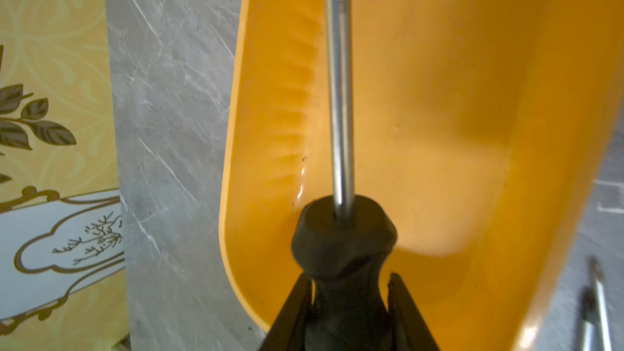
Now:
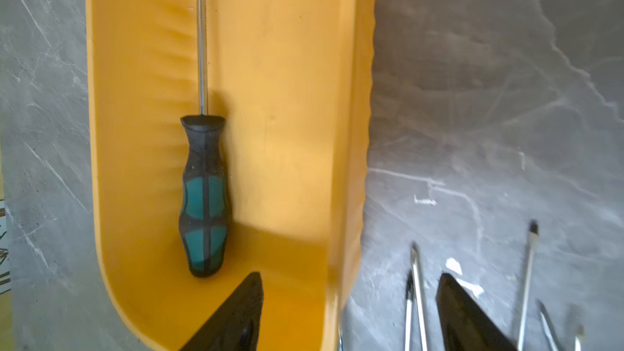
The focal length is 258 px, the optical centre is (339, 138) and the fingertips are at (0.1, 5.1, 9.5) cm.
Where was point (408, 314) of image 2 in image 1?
[585, 337]
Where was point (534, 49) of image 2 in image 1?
out of view
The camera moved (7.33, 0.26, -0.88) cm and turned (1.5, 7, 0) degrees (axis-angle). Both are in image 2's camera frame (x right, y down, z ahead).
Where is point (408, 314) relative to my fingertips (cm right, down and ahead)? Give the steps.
Match in image 1: (585, 337)
Lens distortion: small
Corrected for the turn = (585, 337) rotated by (-1.5, -7, 0) degrees = (535, 327)
Shift in x = 535 − 408 = 127 px
Pixels from centre = 535 − 339 = 196 px
Depth = (focal length × move right − pixels from centre × move ahead) / shift = (258 × 7.33 − 196 × (-0.88)) / 127 = (1891.14 − (-172.48)) / 127 = 2063.62 / 127 = 16.2 cm
Right of the camera ≈ 4.3 cm
Down from the camera ≈ 10.3 cm
Offset = (right, down, depth) − fingertips = (4.3, 10.3, 16.2) − (0.1, 5.1, 9.5) = (4.2, 5.2, 6.7) cm
Between the fingers? no
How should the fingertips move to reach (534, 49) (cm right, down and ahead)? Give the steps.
Match in image 1: out of view, so can't triangulate
Estimated depth ≈ 13.5 cm
Right of the camera ≈ 10.2 cm
Down from the camera ≈ -4.4 cm
Offset = (right, down, depth) − fingertips = (10.2, -4.4, 13.5) − (0.1, 5.1, 9.5) = (10.1, -9.5, 4.0) cm
Between the fingers? no
